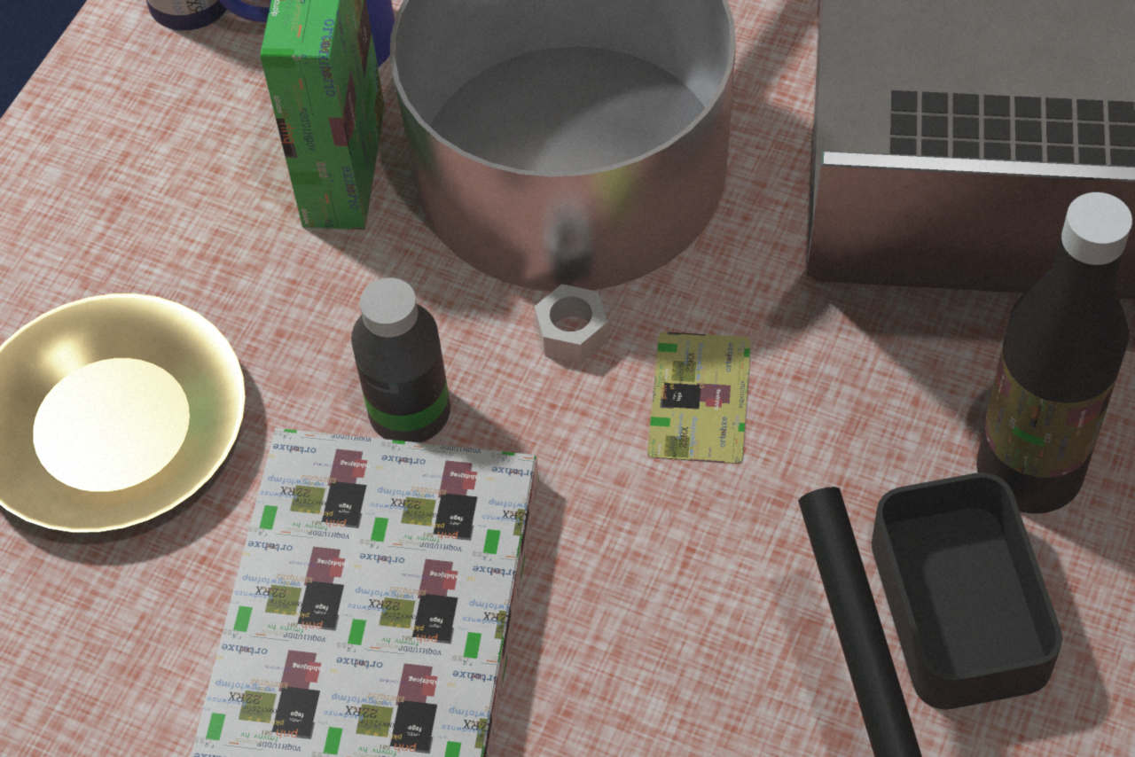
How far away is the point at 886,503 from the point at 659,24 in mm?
359

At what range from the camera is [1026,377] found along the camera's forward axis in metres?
1.07

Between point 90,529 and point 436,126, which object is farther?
point 436,126

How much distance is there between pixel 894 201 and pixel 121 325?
0.47 meters

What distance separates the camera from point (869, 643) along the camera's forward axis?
39.82 inches

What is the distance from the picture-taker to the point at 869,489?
1183mm

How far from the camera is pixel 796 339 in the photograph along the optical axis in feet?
4.07

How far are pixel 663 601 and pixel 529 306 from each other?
21.1 cm

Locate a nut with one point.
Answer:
[571, 307]

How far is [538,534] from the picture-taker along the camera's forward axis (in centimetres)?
117.7

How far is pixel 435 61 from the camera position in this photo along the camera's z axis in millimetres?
1309

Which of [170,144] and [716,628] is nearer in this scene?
[716,628]

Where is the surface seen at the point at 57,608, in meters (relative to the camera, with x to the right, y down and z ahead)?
(-0.281, 0.127, 1.165)

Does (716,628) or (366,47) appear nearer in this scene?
(716,628)

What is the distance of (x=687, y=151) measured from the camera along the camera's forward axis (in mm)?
1195

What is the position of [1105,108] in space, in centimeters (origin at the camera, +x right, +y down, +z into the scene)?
(33.2, -16.7, 130.8)

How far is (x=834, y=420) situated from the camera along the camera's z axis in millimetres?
1209

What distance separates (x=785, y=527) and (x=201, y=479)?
12.83 inches
